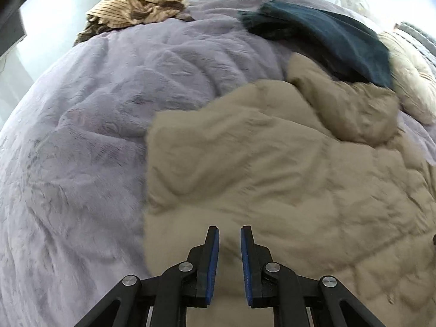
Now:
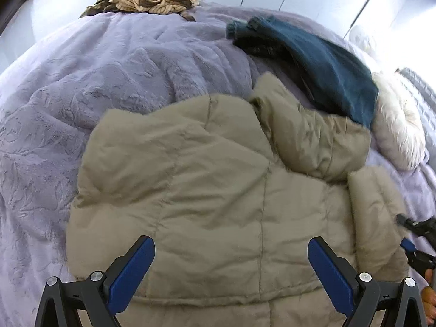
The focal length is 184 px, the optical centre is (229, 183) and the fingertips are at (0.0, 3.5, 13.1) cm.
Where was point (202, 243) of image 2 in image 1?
[291, 219]
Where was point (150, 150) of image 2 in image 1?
[221, 143]
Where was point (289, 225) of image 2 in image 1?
[354, 189]
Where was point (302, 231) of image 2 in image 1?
[365, 193]
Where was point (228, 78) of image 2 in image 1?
[259, 65]
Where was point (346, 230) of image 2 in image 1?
[397, 187]
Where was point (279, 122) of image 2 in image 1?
[323, 97]
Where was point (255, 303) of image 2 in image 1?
[341, 268]
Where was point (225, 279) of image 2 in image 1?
[317, 248]
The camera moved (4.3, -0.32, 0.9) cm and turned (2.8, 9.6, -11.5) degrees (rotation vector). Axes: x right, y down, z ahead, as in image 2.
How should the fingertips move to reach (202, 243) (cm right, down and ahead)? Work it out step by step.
In image 1: (291, 219)
Lens distortion: too large to triangulate
Depth by eye: about 14.6 cm
Right of the camera: about -2.3 cm
Down from the camera: about 5.0 cm
From the fingertips = (right, down, depth) - fingertips = (-2.3, 5.0, 14.6) - (0.0, 3.5, 13.1) = (-2.3, 1.5, 1.5) cm
Would the fingertips close on that exact spot? no
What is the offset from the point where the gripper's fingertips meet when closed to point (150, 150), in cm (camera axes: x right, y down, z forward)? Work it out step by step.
In image 1: (221, 143)
Lens distortion: too large to triangulate
Depth by eye: about 14.7 cm
Right of the camera: about -6.9 cm
Down from the camera: about -2.9 cm
From the fingertips = (right, down, depth) - fingertips = (-6.9, -2.9, 14.7) - (0.0, 3.5, 13.1) = (-6.9, -6.4, 1.6) cm
Would the fingertips close on that exact spot? no
